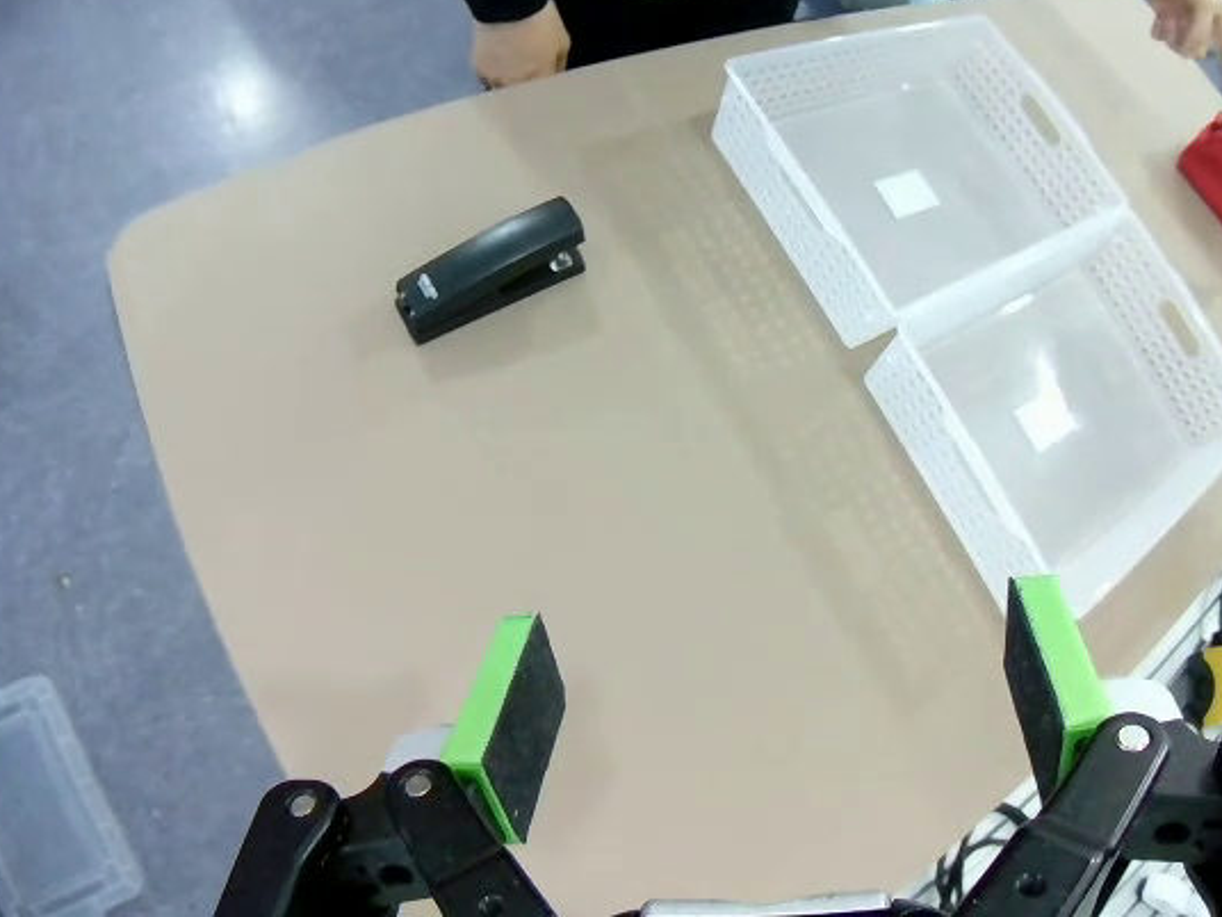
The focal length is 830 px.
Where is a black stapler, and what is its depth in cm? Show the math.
Position in the image: (520, 256)
Edges: (400, 310), (581, 229)
Size in the image = √((581 - 400)² + (310 - 229)²) = 198 px
Real size ≈ 11.6 cm
Depth = focal length × real size / size in the image = 830 × 11.6 / 198 = 48.6 cm
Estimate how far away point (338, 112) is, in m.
1.551
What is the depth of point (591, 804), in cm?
40.5
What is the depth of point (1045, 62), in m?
0.783
